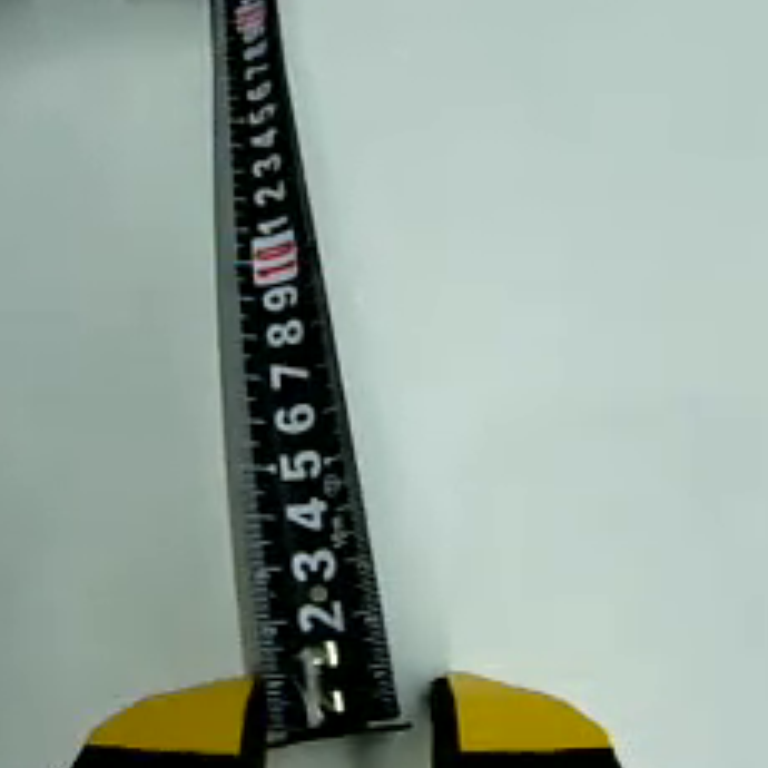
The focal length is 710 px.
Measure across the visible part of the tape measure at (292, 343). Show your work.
Real size ≈ 2.4 cm
Opposite edges: (226, 355), (332, 336)
Apparent size = √((332 − 226)² + (355 − 336)²) = 108 px
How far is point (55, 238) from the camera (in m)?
0.175
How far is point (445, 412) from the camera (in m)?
0.155
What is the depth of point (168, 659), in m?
0.128
